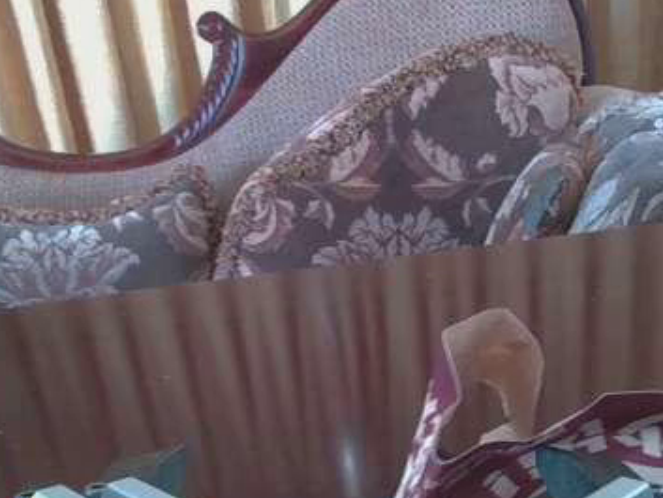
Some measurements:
measured depth of the surface at <94, 359>: 1.4 ft
the surface at <94, 359> to the surface at <662, 158> straight line: 2.5 ft
estimated depth of the surface at <376, 12>: 5.1 ft
